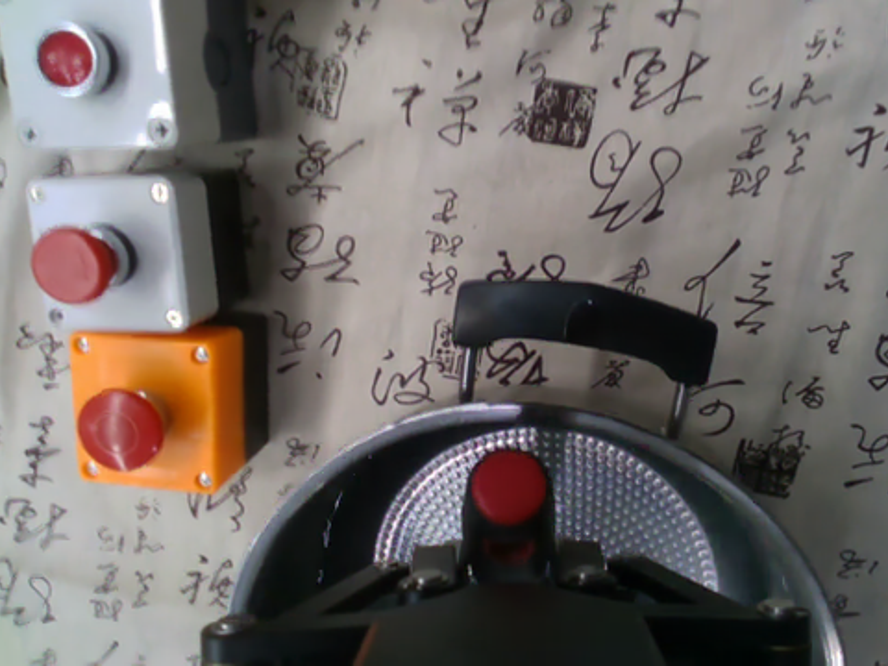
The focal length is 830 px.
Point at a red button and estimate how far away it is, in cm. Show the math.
Pixel: (119, 422)
Opposite edges: (91, 399), (151, 459)
Apparent size = sqrt((151 - 91)^2 + (459 - 399)^2) = 85 px
Real size: about 3.8 cm
Depth = focal length * real size / apparent size = 830 * 3.8 / 85 = 37.1 cm
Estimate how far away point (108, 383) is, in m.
0.40
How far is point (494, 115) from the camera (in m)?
0.41
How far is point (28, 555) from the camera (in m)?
0.51
